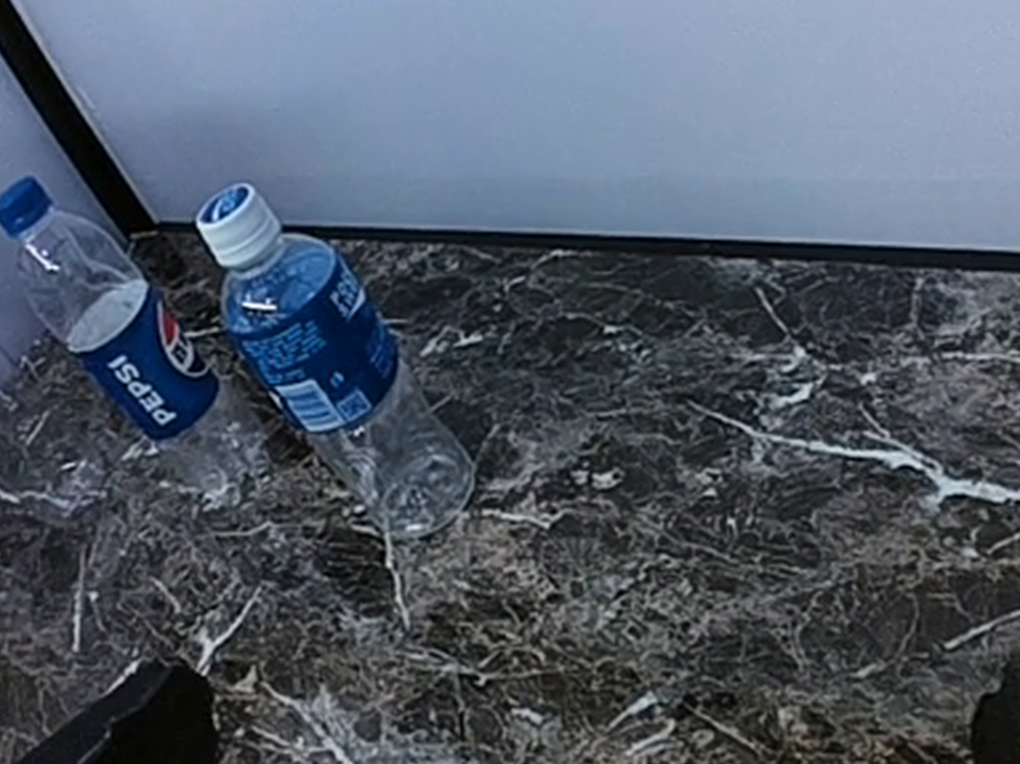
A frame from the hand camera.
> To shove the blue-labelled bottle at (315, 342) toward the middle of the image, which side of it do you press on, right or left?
Left
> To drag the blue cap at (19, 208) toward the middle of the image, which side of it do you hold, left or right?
Right
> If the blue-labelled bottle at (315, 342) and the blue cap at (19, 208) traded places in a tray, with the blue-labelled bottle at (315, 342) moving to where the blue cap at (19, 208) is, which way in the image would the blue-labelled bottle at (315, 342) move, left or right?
Left
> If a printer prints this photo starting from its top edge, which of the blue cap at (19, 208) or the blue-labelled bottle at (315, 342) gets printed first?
The blue cap
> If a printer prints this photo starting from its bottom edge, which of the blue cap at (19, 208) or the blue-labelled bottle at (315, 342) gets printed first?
The blue-labelled bottle
